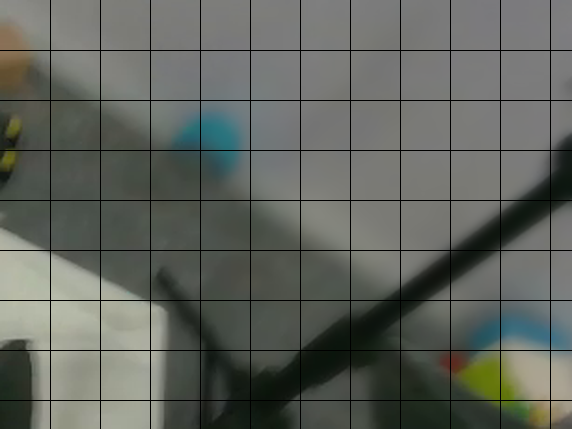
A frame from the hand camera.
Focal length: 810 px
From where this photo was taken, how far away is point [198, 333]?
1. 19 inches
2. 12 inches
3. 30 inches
1. 19 inches
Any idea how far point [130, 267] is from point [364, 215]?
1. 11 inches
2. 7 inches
2. 7 inches
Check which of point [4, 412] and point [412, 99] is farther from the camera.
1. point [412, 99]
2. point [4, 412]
1. point [412, 99]
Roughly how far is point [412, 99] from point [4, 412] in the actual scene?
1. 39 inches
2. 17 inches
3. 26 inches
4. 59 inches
2. 17 inches
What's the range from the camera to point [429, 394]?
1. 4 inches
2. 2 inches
1. 4 inches
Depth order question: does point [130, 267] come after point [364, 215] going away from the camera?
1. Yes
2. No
2. No
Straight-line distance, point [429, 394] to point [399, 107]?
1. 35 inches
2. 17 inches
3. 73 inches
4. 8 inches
2. 17 inches
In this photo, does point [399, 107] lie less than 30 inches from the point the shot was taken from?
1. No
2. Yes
2. Yes
